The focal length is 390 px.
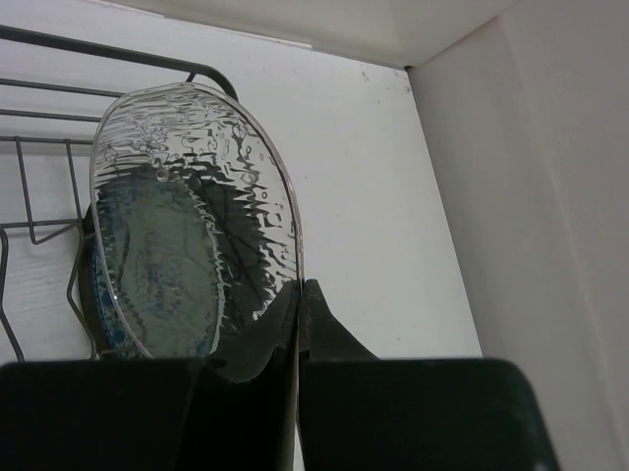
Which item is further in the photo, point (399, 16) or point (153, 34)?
point (399, 16)

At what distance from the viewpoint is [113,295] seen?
0.881ft

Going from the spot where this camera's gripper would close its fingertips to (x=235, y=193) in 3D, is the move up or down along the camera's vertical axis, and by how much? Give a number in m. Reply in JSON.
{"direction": "up", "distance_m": 0.042}

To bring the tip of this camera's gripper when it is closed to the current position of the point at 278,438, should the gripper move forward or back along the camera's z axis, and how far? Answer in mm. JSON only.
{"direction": "back", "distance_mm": 85}

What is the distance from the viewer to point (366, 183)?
0.516 meters

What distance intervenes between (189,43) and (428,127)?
405mm

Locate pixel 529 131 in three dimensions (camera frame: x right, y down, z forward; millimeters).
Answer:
(309, -155, 559)

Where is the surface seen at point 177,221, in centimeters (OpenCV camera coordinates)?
(-8.2, -1.0, 22.9)

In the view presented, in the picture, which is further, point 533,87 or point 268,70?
point 533,87

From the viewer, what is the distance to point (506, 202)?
0.597 metres

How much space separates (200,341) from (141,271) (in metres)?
0.066

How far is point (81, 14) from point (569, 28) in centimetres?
56.5

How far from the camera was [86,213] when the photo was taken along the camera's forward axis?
0.293 meters

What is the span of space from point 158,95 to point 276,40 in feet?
1.002

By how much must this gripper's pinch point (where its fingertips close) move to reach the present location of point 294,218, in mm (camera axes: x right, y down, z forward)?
(-5, -29, 35)

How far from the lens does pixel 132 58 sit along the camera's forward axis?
0.235 metres

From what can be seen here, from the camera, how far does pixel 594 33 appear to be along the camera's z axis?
48.3 cm

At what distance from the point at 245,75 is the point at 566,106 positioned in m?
0.425

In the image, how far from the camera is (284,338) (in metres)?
0.090

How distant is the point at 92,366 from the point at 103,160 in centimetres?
23.3

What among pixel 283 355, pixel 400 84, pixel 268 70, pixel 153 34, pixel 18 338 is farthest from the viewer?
pixel 400 84

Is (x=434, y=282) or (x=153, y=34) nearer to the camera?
(x=153, y=34)

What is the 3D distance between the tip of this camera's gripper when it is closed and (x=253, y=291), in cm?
5.9

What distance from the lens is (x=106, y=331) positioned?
28.0 cm

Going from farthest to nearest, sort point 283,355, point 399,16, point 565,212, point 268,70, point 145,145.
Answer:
point 565,212, point 399,16, point 268,70, point 145,145, point 283,355

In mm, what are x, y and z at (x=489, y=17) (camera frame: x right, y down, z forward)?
(253, -323, 560)

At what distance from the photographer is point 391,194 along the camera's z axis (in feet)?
1.783
